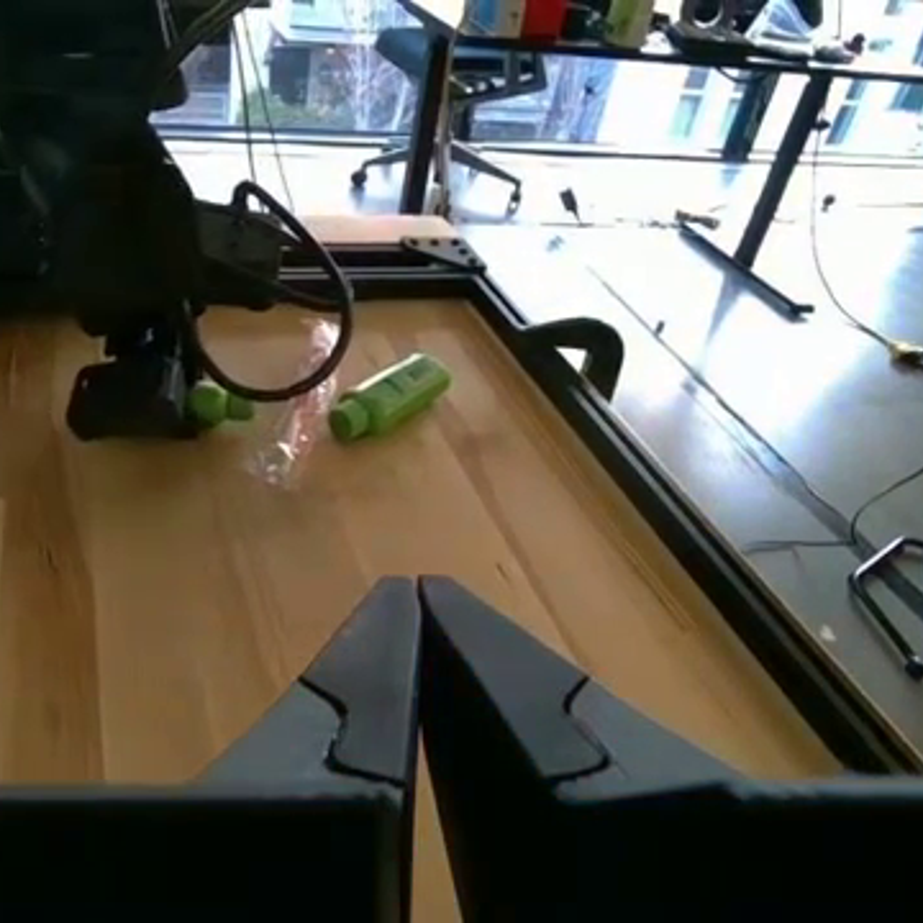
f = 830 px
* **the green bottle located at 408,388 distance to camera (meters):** 0.55
